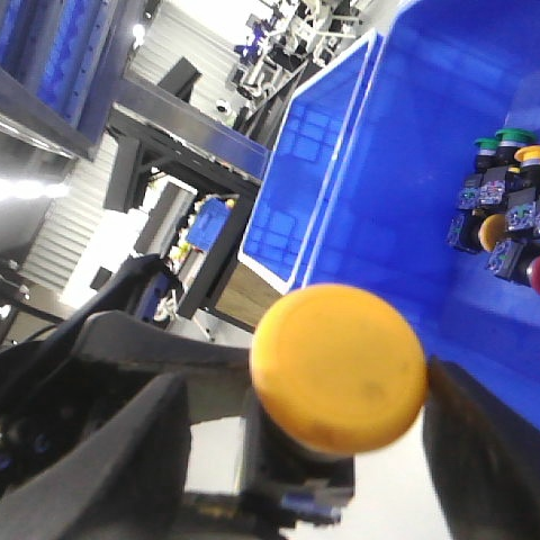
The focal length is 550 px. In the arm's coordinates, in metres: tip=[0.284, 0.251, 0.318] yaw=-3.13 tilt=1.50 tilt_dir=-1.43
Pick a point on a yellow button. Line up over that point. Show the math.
Yellow button: at (339, 374)
Spot straight below the gripper: (305, 407)
Gap right in the picture ~ 0.014 m
Gap up in the picture ~ -0.002 m
Picture right, in the arm's axes = (cos(yaw), sin(yaw)) = (cos(-3.13), sin(-3.13)) = (-1.000, -0.012)
Picture up, in the arm's axes = (-sin(yaw), cos(yaw)) = (0.012, -1.000)
Move = gap right * picture right + gap up * picture up = 0.014 * (-1.000, -0.012) + (-0.002) * (0.012, -1.000) = (-0.014, 0.002) m
Target = tip + move = (0.284, 0.251) + (-0.014, 0.002) = (0.270, 0.253) m
Length of the move = sqrt((-0.014)**2 + 0.002**2) = 0.014 m
Lined up to begin with (within 0.02 m)? 0.014 < 0.02, so yes
